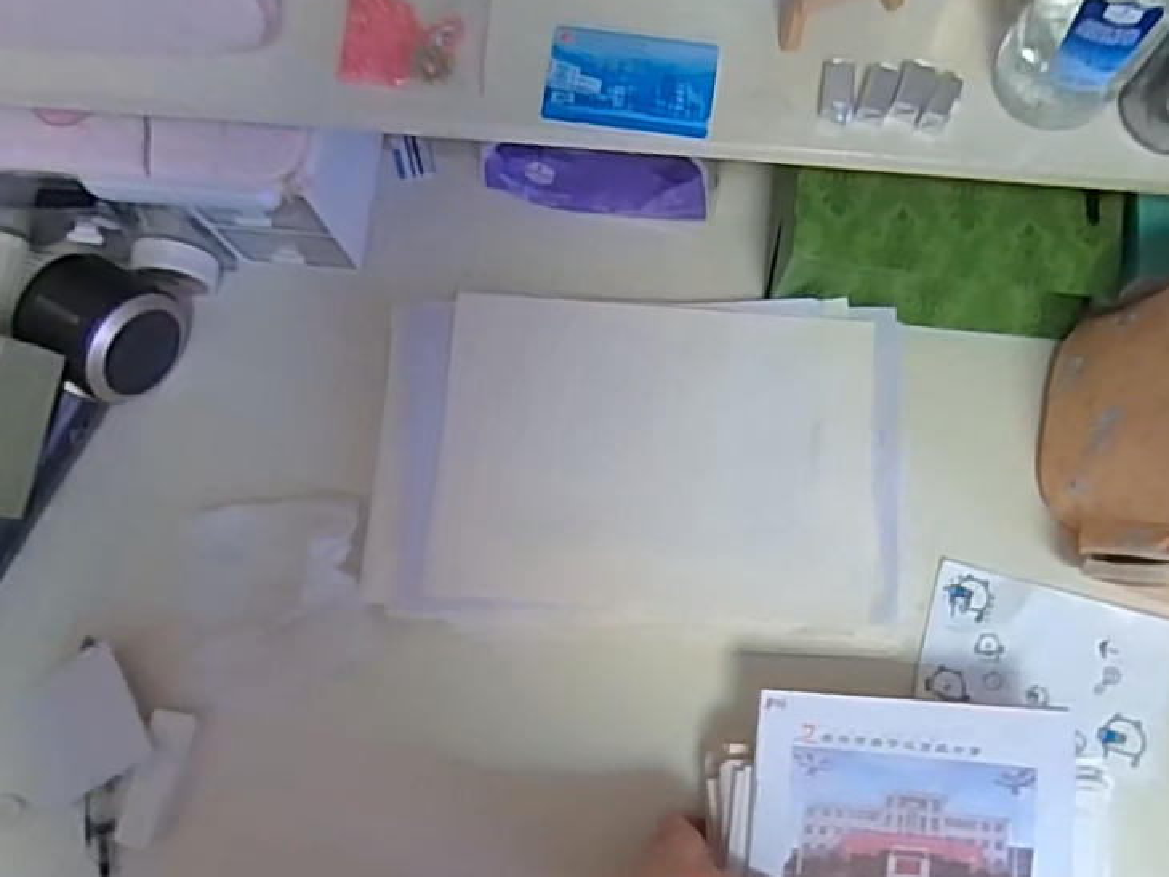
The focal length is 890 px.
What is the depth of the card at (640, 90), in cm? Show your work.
Endpoints: (546, 72), (715, 94)
True span ≈ 8.8 cm
Span in pixels = sqrt((715 - 546)^2 + (94 - 72)^2) = 170 px
Distance from the camera = focal length * true span / span in pixels = 890 * 8.8 / 170 = 46.1 cm
